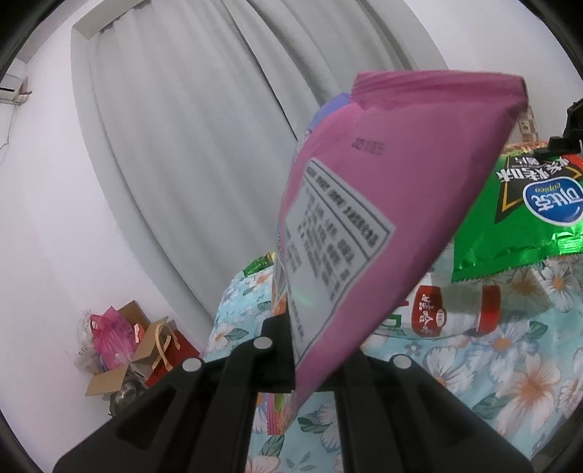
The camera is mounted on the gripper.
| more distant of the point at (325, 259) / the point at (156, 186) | point at (156, 186) |
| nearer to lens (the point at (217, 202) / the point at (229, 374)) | point at (229, 374) |
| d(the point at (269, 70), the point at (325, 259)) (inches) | 50.0 |
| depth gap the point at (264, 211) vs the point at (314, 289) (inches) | 41.0 |
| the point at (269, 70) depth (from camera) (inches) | 36.3 |
